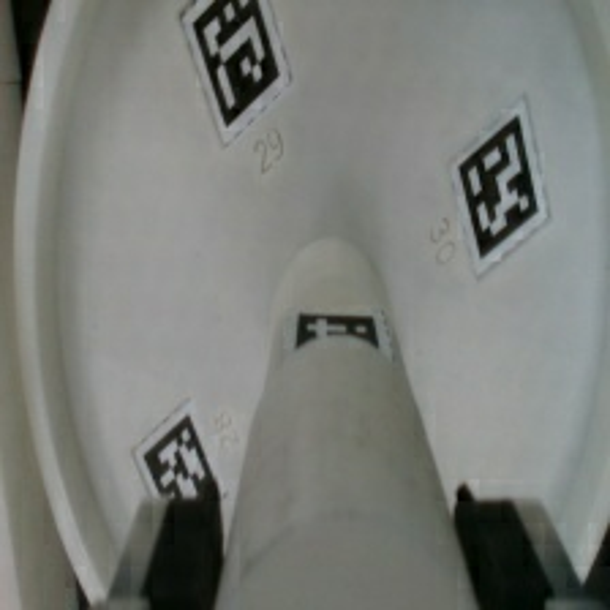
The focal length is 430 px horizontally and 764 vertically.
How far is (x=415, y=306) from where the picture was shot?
0.143 m

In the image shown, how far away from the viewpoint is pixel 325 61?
0.130 meters

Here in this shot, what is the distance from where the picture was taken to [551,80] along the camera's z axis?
5.13 inches

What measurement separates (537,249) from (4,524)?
188 mm

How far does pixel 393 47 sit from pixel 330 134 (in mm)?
23

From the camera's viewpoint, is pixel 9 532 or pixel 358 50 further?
pixel 9 532

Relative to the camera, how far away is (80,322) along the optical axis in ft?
0.470

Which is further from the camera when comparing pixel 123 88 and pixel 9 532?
pixel 9 532

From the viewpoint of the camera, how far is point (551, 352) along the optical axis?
0.476 ft

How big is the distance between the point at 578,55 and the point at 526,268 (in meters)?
0.038

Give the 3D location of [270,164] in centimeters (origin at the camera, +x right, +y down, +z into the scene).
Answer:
(-1.2, -2.4, 13.5)

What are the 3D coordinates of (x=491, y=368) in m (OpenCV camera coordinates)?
(0.062, 0.013, 0.147)

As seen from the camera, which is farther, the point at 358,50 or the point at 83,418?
the point at 83,418

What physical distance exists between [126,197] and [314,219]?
0.195ft

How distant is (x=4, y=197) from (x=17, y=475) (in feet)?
0.179

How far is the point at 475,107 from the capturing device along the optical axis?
132 mm

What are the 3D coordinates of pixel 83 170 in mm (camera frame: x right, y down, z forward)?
(-70, -23, 134)

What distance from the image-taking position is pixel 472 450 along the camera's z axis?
15.2 centimetres

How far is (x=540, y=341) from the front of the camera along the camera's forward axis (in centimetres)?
14.5

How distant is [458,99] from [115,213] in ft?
0.357

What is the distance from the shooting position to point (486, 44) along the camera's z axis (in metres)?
0.129
